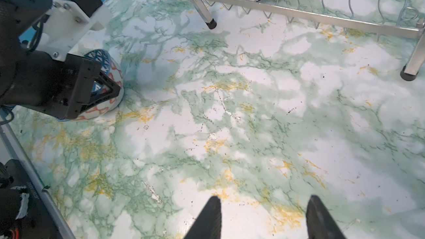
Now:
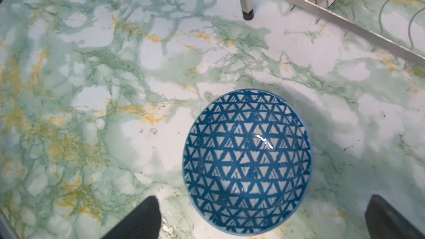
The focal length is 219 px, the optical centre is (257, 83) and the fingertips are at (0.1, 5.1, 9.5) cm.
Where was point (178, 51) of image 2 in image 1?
[163, 65]
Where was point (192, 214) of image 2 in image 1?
[172, 183]
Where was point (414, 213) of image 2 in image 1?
[351, 154]
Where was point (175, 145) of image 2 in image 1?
[160, 135]
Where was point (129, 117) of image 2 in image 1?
[130, 121]
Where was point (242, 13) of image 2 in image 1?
[206, 24]
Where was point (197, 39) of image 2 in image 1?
[176, 53]
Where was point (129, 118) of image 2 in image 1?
[130, 121]
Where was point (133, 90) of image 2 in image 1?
[132, 101]
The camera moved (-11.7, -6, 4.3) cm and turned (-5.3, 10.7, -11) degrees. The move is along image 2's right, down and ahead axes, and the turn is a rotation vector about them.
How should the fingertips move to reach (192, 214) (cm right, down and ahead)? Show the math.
In image 1: (172, 183)
Lens distortion: small
With the camera's turn undone = (172, 183) rotated by (5.3, -10.7, 11) degrees = (107, 145)
Shift in x = 107 - 192 = -85 px
Pixels from centre = 107 - 257 = -150 px
Depth = (focal length * move right - pixels from centre * move ahead) / shift = (219 * (-11.7) - (-150) * 4.3) / (-85) = (-2562.3 - (-645)) / (-85) = -1917.3 / (-85) = 22.6 cm
Right of the camera ~ -6.8 cm
Down from the camera ~ 12.6 cm
From the fingertips = (right, down, depth) - fingertips = (-6.8, 12.6, 22.6) - (0.1, 5.1, 9.5) = (-6.9, 7.5, 13.1) cm
Between the fingers? no
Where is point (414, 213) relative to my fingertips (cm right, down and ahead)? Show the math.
In image 1: (351, 154)
Lens distortion: small
With the camera's turn undone = (351, 154) rotated by (5.3, -10.7, 11) degrees = (292, 141)
Shift in x = 292 - 414 = -122 px
Pixels from centre = 292 - 257 = 35 px
Depth = (focal length * move right - pixels from centre * move ahead) / shift = (219 * (-11.7) - 35 * 4.3) / (-122) = (-2562.3 - 150.5) / (-122) = -2712.8 / (-122) = 22.2 cm
Right of the camera ~ 16.0 cm
Down from the camera ~ 12.3 cm
From the fingertips = (right, down, depth) - fingertips = (16.0, 12.3, 22.2) - (0.1, 5.1, 9.5) = (15.9, 7.2, 12.7) cm
Between the fingers? no
